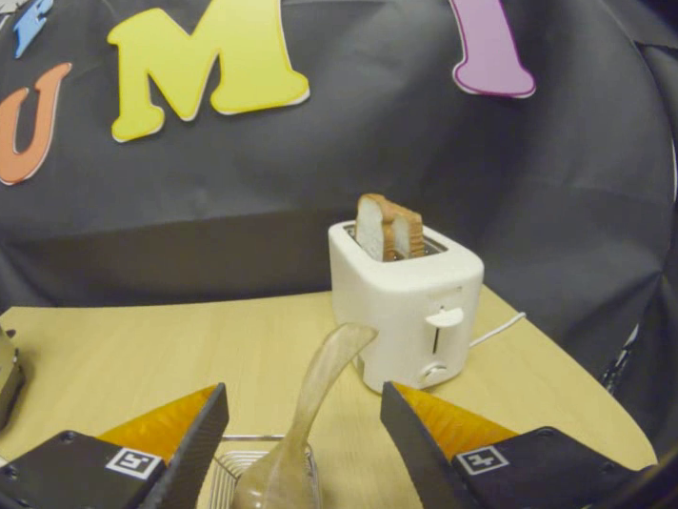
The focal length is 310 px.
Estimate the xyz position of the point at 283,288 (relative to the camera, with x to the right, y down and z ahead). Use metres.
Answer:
(-0.095, 0.065, 0.534)

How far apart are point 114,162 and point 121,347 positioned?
35.6cm

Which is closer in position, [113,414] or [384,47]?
[113,414]

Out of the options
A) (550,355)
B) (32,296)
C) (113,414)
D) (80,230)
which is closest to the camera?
(113,414)

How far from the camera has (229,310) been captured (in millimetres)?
496

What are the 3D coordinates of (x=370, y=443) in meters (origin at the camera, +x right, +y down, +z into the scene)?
(0.036, 0.194, 0.238)

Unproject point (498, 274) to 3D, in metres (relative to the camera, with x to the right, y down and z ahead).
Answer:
(0.299, 0.037, 0.532)

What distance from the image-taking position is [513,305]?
1.751ft

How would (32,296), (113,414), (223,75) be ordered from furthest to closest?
(32,296)
(223,75)
(113,414)

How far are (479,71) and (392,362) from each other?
0.453 metres

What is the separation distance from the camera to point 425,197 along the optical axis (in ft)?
1.534

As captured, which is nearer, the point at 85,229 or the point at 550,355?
the point at 550,355

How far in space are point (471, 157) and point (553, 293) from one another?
12.94 inches

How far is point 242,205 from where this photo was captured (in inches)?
17.79

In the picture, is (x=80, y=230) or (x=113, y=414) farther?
(x=80, y=230)

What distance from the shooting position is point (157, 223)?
0.454 m

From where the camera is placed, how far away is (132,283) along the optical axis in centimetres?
50.3

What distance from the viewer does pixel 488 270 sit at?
21.15 inches

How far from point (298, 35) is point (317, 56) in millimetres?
52

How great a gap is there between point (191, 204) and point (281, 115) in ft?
0.676

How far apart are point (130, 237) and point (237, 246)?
0.201m

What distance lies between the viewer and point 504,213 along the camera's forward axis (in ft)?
1.582

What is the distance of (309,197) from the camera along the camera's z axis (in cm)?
45.3
